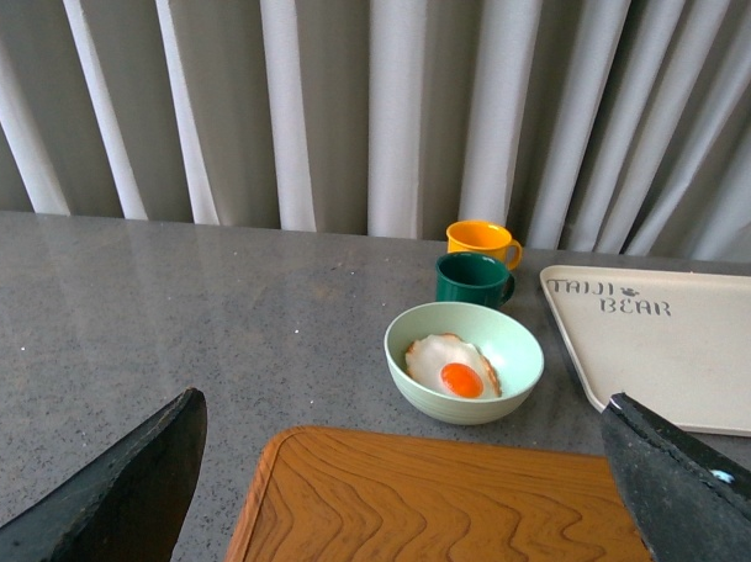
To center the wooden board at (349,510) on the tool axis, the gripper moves 0.013 m to the left and 0.208 m down.
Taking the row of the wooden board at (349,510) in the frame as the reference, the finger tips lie above it.
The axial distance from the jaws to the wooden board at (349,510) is 0.132 m.
